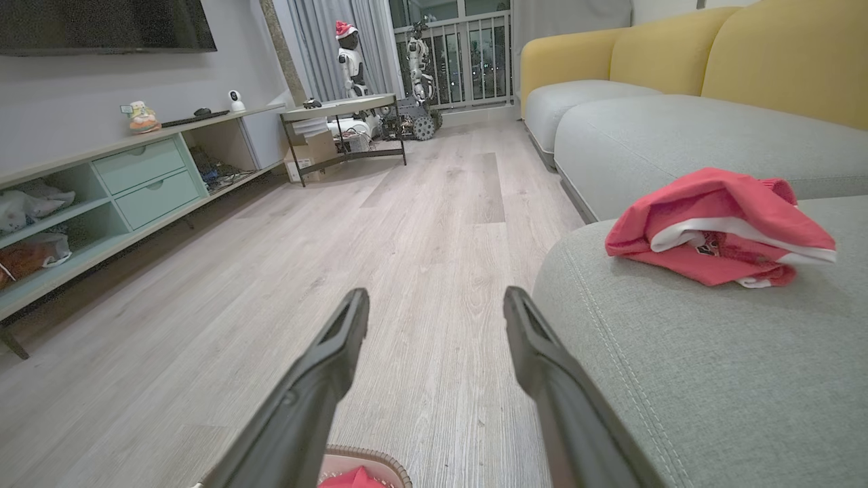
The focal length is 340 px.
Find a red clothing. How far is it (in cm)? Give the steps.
Location: (719, 228)
Edges: (714, 285), (733, 173)
Span in pixels = √((733 - 714)² + (285 - 173)²) = 114 px
Real span ≈ 10.6 cm
Distance = focal length × real span / span in pixels = 340 × 10.6 / 114 = 31.6 cm
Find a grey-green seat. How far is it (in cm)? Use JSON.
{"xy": [724, 364], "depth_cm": 26.4}
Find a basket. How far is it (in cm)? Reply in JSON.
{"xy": [344, 458], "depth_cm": 47.1}
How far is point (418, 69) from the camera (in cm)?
319.0
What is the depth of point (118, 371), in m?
0.91
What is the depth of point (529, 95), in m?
2.56
